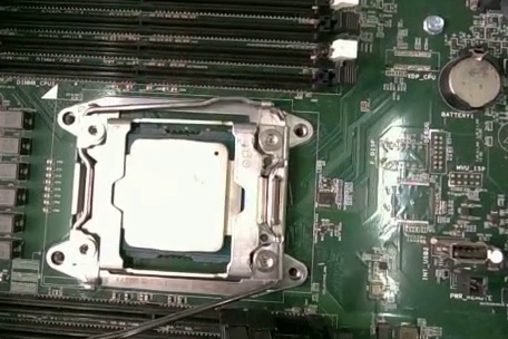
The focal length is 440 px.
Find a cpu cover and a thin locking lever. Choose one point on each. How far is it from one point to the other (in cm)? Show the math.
Cpu cover: pixel (271, 190), depth ~ 16.9 cm
Thin locking lever: pixel (136, 329), depth ~ 17.0 cm
Offset across the image ~ 7.5 cm
Depth offset = 17.0 - 16.9 = 0.1 cm
Total distance = sqrt(offset across the image**2 + depth offset**2) = sqrt(7.5**2 + 0.1**2) = 7.5 cm
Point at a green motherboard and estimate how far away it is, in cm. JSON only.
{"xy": [391, 157], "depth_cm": 17.5}
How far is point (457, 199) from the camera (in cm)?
17.3
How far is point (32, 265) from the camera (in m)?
0.176
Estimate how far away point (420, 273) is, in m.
0.171
